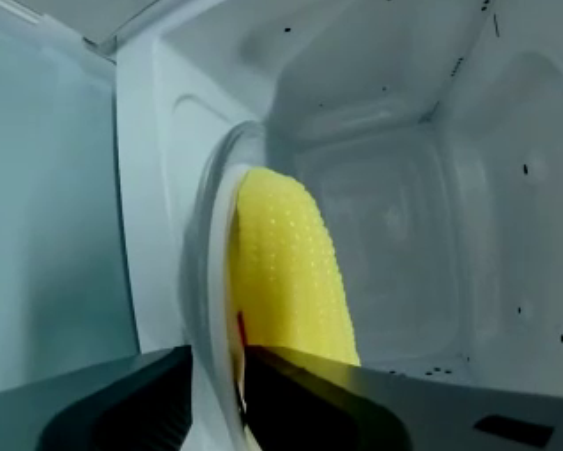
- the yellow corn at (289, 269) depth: 110 millimeters
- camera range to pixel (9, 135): 68 millimeters
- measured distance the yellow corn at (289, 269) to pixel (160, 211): 58 millimeters
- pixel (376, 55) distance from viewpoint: 173 millimeters
